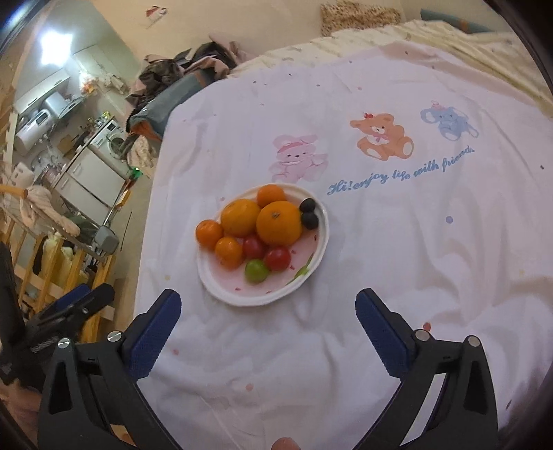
**Left or right: which way does the cloth near (438, 222) travel to reach the green fruit near (256, 271) in this shot?**
Left

**The gripper's maximum opening is 6.9 centimetres. Is the red tomato near (277, 260) too wide to go between the fingers?**
No

**left or right: which way does the cloth near (438, 222) go to reach the white plate near (219, 280)?**
Left

**To reach the red tomato near (277, 260), which way would the cloth near (438, 222) need to slide across the image, right or left?**
Left

